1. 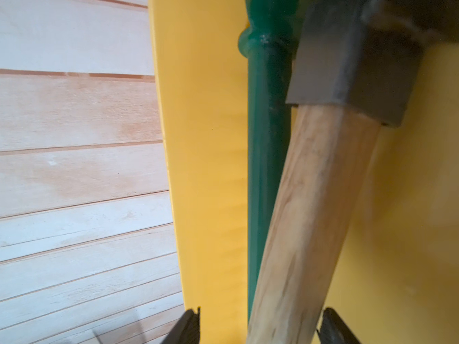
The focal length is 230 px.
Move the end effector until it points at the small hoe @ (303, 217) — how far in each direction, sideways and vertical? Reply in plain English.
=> Lining up the fingers on the small hoe @ (303, 217) means moving them 0.5 inches right and 1.9 inches up.
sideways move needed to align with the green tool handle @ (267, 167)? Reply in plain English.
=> The TCP must translate sideways to align with the green tool handle @ (267, 167), by 0.1 inches right.
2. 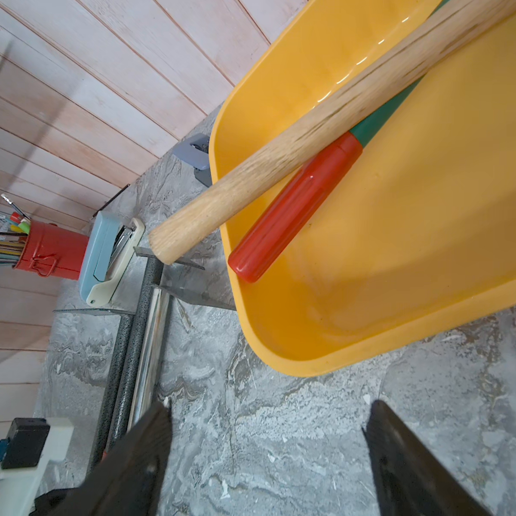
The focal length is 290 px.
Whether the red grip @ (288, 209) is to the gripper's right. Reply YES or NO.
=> YES
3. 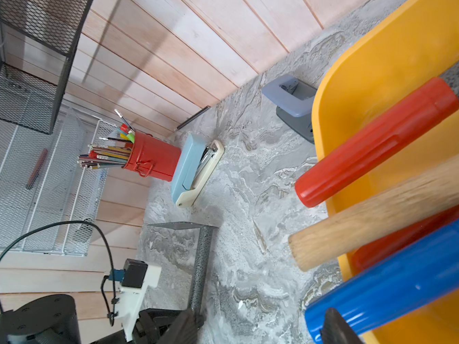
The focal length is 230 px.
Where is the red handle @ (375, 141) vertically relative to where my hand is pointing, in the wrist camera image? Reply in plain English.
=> In the eye-in-hand camera, the up/down gap between the gripper's aim and the red handle @ (375, 141) is 1.9 inches up.
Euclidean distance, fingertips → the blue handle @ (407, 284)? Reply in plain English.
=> Distance from the fingertips to the blue handle @ (407, 284): 3.1 inches.
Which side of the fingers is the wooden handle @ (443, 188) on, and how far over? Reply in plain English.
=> The lateral shift required before the jaws line up with the wooden handle @ (443, 188) is 3.8 inches right.
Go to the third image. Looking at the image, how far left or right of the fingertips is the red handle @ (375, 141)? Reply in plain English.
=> Seen from the wrist camera, the red handle @ (375, 141) is offset from the fingertips by 2.9 inches right.
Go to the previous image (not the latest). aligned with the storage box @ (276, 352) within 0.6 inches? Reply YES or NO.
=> NO
